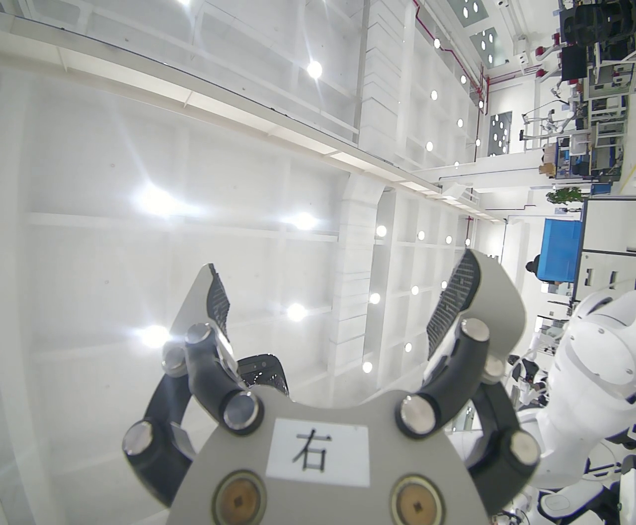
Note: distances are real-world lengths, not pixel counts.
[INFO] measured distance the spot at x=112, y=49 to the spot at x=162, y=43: 5 feet
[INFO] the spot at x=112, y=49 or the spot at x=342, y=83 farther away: the spot at x=342, y=83
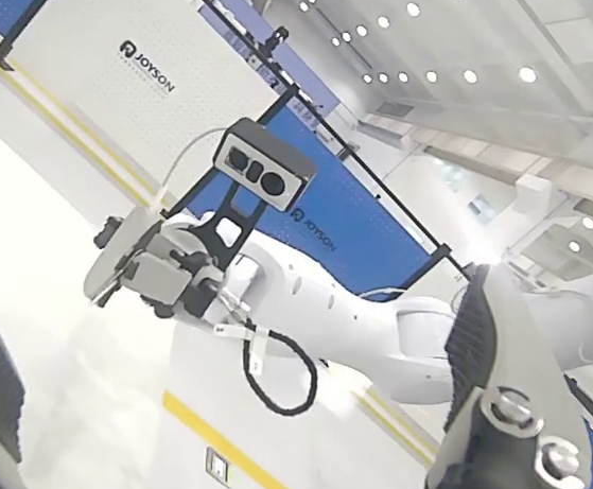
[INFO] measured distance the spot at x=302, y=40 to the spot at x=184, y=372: 21 feet
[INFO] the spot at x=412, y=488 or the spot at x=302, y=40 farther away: the spot at x=302, y=40
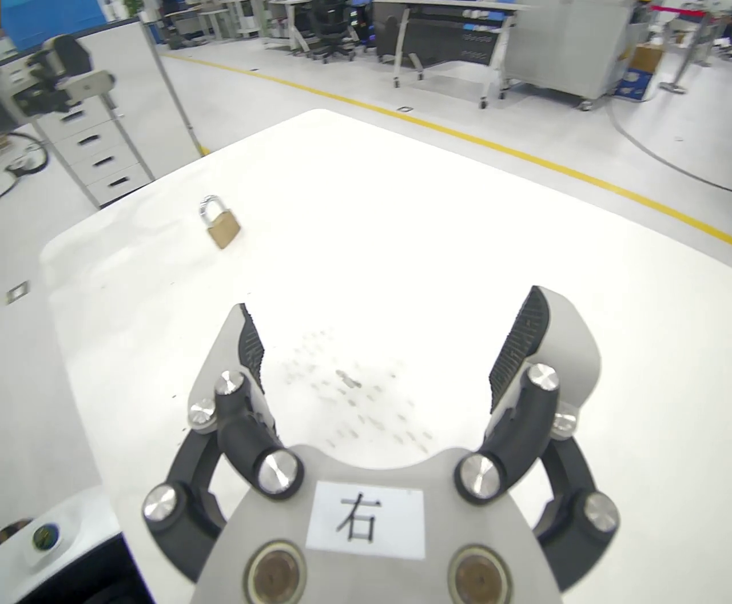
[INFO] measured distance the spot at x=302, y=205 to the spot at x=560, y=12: 10 feet
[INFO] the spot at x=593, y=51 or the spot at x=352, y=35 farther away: the spot at x=352, y=35
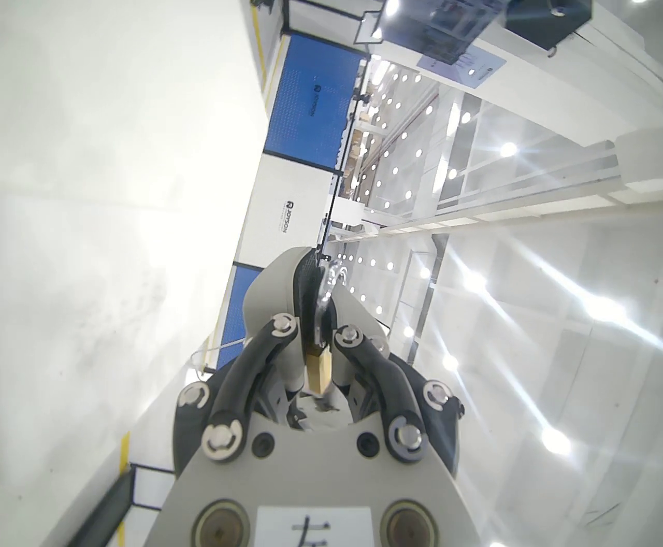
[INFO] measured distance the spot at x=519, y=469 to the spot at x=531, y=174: 21 feet
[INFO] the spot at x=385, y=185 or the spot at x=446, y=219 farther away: the spot at x=385, y=185
